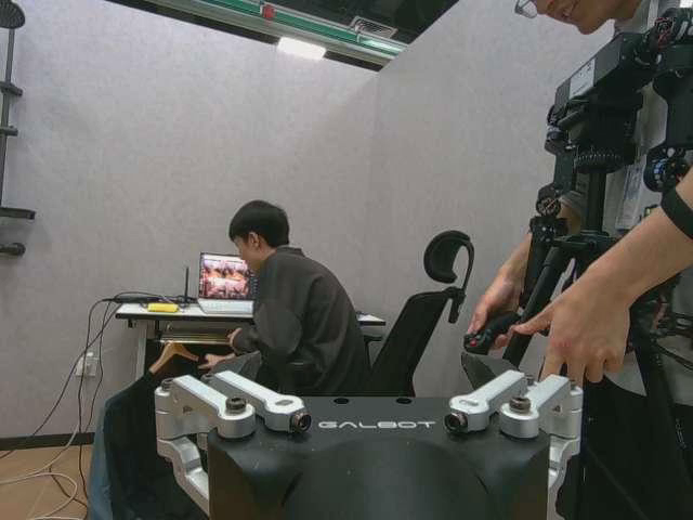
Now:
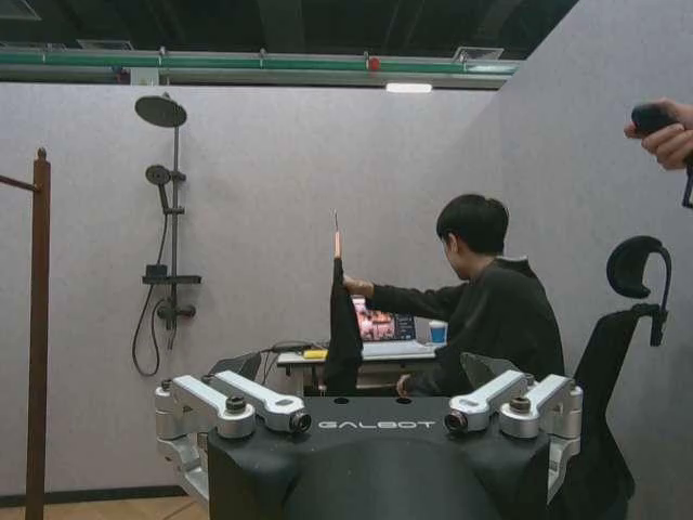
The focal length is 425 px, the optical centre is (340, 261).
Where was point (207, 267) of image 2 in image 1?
[43, 201]
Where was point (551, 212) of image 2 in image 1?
[404, 197]
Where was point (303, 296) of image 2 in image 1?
[157, 246]
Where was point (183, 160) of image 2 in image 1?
[20, 72]
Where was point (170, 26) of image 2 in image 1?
out of view
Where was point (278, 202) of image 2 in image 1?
[138, 142]
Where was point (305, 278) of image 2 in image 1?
[161, 228]
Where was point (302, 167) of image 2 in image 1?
[169, 108]
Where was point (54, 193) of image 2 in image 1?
out of view
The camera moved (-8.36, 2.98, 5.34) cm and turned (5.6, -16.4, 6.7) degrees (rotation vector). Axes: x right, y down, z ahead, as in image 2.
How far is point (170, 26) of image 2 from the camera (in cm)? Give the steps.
In image 1: out of view, so can't triangulate
Depth by eye ~ 449.5 cm
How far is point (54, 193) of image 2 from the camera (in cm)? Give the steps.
In image 1: out of view, so can't triangulate
Depth by eye ~ 222.1 cm
